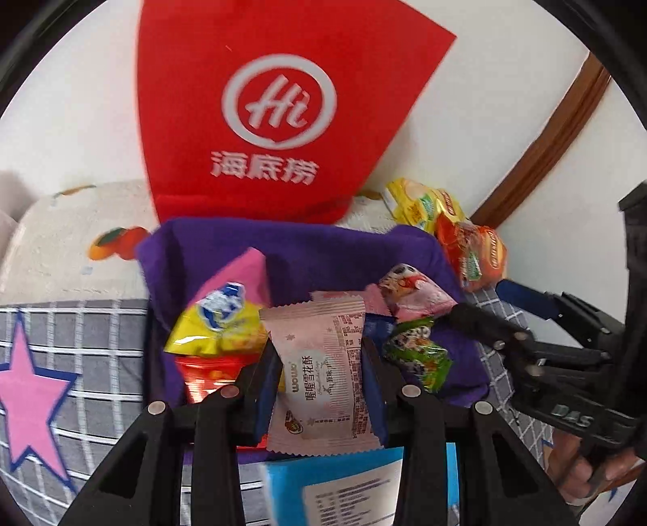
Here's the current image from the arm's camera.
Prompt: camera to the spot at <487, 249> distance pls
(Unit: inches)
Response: 12.9

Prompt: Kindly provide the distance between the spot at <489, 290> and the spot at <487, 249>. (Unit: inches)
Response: 3.4

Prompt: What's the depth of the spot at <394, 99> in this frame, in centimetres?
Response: 15.9

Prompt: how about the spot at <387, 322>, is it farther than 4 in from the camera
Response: Yes.

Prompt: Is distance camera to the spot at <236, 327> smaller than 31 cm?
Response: Yes.

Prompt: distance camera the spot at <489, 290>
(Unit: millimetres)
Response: 366

